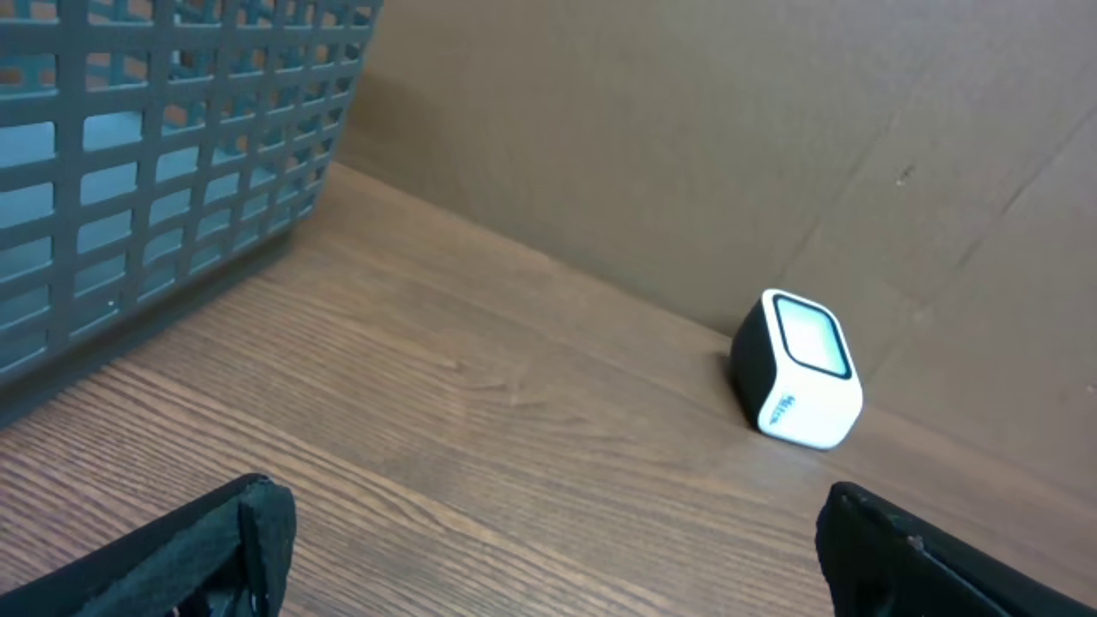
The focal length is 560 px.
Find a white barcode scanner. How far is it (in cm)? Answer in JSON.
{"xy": [791, 367], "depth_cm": 46.8}
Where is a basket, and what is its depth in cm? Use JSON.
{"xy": [177, 96], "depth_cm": 23.0}
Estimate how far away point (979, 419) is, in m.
0.616
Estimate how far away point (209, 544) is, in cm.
7.6
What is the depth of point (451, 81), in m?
0.590
